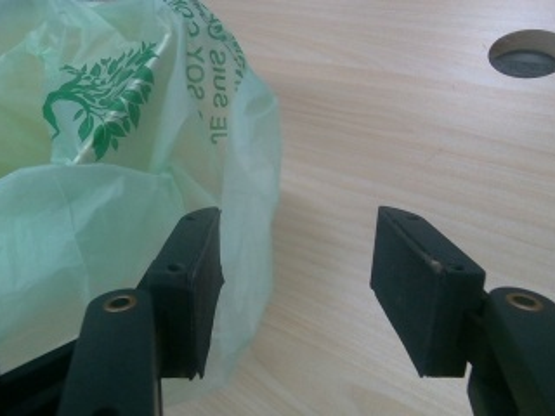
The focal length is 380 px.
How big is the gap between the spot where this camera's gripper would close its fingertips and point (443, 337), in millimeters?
50

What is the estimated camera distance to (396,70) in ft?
1.00

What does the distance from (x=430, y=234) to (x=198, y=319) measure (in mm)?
55

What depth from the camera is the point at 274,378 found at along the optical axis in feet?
0.71

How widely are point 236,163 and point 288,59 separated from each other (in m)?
0.23

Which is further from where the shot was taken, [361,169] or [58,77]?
[361,169]

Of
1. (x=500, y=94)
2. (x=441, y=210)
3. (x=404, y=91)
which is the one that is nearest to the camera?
(x=441, y=210)

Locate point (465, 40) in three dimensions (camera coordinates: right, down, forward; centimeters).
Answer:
(14.7, -13.1, 29.9)

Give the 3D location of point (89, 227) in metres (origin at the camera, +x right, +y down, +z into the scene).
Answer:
(-0.060, 0.006, 0.117)

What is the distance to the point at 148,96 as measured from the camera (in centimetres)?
14.5

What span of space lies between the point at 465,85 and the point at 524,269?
14.0 cm

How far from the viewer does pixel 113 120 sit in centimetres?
13.6

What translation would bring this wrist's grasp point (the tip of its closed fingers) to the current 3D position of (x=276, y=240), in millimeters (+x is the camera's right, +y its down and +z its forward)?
(-5, 15, 145)

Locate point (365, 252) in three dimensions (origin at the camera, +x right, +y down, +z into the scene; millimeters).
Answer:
(54, 27, 237)

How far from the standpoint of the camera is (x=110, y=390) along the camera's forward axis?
4.8 cm

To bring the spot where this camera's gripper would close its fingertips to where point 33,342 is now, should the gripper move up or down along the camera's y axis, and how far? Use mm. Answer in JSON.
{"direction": "down", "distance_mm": 34}

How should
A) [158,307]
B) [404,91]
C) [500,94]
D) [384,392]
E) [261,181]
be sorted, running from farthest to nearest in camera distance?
[404,91]
[500,94]
[384,392]
[261,181]
[158,307]

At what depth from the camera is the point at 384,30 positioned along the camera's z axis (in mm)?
330

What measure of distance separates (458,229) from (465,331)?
171mm

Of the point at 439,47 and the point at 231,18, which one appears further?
the point at 231,18

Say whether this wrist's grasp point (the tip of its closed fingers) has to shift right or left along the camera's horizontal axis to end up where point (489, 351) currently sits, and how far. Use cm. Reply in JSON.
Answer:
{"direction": "right", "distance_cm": 3.2}

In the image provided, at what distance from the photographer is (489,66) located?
0.28m

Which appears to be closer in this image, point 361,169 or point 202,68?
point 202,68

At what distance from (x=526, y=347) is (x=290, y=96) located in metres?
0.29

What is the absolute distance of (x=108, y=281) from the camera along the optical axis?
0.12 metres

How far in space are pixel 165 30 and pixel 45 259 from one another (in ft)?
0.33

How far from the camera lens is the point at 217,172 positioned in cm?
16.8
